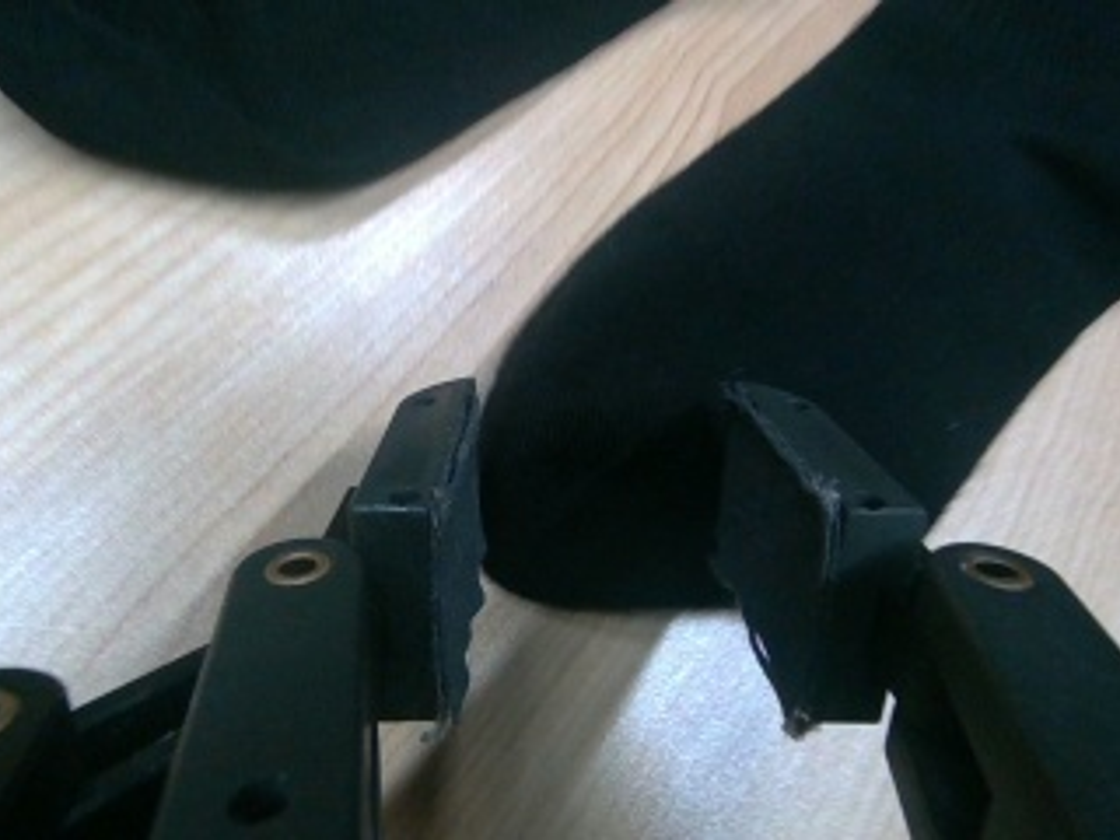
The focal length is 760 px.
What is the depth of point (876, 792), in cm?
10.9
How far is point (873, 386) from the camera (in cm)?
13.5
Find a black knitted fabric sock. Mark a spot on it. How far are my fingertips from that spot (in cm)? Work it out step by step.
Where the fingertips would meet: at (597, 471), depth ≈ 11.4 cm
Black knitted fabric sock: at (880, 257), depth ≈ 14.6 cm
Ahead = object depth − fingertip depth = 14.6 − 11.4 = 3.2 cm
Right of the fingertips ≈ 5.8 cm
Down from the fingertips ≈ -3.9 cm
Straight-line distance = √(ahead² + right² + down²) = √(3.2² + 5.8² + (-3.9)²) = 7.7 cm
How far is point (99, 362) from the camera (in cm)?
11.1
